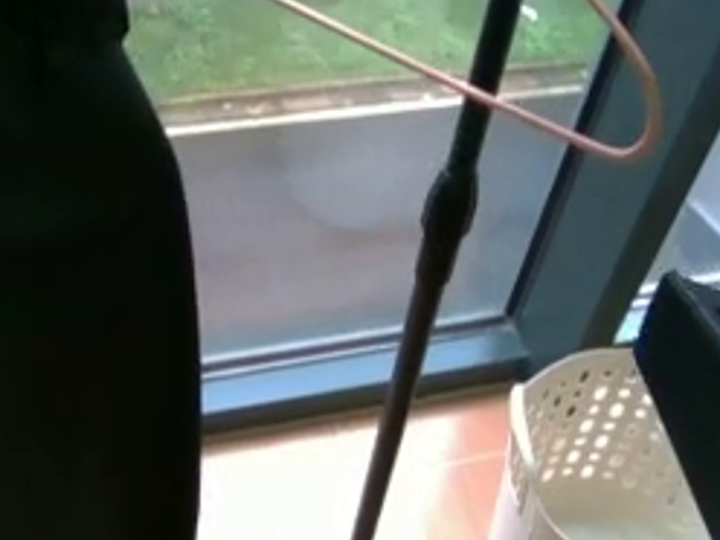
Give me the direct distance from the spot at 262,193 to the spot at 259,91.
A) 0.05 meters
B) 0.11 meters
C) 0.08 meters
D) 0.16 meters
D)

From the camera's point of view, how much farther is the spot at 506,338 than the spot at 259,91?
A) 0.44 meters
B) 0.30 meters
A)

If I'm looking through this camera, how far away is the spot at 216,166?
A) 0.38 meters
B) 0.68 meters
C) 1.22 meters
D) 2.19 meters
C)

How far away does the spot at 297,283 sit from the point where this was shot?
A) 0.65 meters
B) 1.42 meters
B)

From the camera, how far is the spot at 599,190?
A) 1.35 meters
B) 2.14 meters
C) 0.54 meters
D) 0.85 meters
A)

